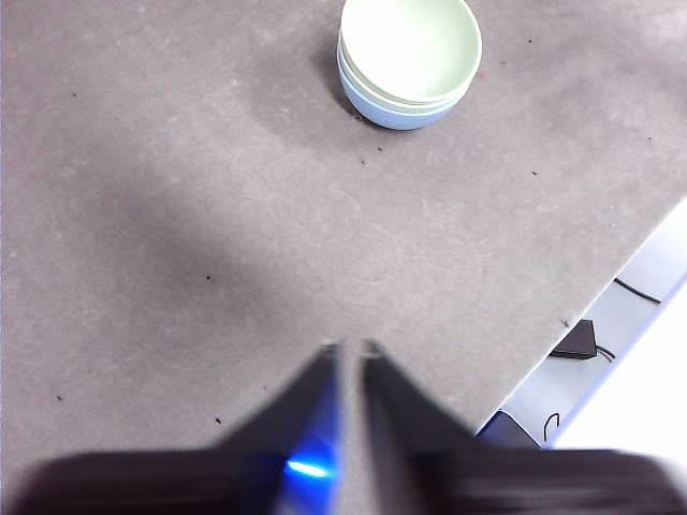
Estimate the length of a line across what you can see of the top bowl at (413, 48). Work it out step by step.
Physical size ≈ 13.2 cm
Edge pixels: (346, 51), (480, 51)
Size in the image = 480 − 346 = 134 px
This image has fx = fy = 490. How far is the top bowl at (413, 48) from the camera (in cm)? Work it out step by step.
Distance = focal length × physical size ÷ size in the image = 490 × 13.2 ÷ 134 = 48.3 cm
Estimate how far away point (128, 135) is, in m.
0.481
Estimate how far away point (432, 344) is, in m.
0.439
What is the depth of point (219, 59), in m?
0.532
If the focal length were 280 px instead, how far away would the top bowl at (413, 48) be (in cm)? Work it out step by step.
Distance = focal length × physical size ÷ size in the image = 280 × 13.2 ÷ 134 = 27.6 cm
